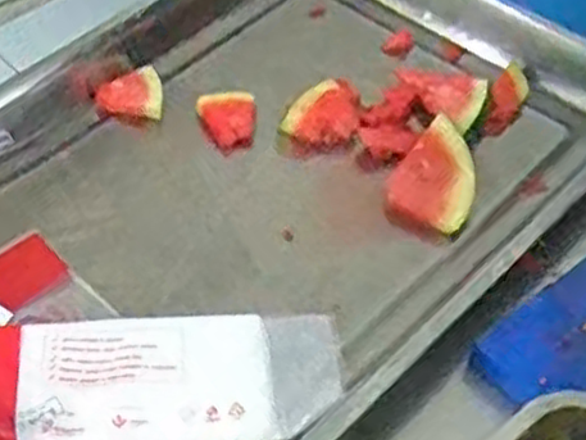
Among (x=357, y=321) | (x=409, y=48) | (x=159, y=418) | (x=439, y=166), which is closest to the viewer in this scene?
(x=159, y=418)

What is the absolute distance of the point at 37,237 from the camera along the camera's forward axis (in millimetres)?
653

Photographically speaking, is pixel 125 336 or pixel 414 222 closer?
pixel 125 336

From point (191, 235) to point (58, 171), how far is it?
125 mm

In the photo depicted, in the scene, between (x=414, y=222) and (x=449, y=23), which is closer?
(x=414, y=222)

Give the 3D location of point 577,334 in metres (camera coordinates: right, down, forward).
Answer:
(0.188, 0.076, 0.606)

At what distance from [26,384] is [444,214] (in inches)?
13.05

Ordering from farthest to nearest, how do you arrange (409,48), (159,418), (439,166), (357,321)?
(409,48) → (439,166) → (357,321) → (159,418)

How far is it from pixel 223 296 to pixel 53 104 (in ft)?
0.784

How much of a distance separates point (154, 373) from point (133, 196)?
17.2 centimetres

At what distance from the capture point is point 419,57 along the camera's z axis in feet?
2.672

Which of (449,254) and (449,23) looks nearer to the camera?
(449,254)

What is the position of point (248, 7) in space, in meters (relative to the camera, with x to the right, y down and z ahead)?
(-0.042, -0.198, 0.835)

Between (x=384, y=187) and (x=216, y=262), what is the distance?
0.494 ft

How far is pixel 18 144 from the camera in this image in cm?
70.5

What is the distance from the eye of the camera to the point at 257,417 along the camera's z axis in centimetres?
55.3

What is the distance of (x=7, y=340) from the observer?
1.936ft

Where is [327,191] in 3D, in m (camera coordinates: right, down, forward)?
(0.028, -0.023, 0.721)

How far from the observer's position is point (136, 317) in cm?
60.9

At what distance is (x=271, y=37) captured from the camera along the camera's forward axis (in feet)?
2.699

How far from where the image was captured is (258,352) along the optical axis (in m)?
0.594

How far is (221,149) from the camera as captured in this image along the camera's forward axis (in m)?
0.732

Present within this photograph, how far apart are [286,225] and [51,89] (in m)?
0.235
